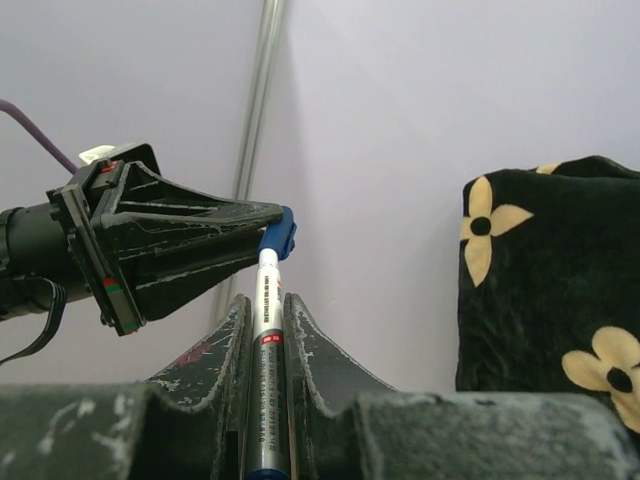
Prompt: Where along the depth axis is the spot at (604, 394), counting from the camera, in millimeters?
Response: 466 mm.

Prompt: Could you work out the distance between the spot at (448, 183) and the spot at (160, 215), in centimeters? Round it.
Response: 66 cm.

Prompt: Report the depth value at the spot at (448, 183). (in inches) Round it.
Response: 31 in.

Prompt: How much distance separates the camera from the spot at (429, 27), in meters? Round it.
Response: 0.79 m.

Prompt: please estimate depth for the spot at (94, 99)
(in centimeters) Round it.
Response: 62 cm.

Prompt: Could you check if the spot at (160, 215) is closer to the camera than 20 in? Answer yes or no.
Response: Yes.

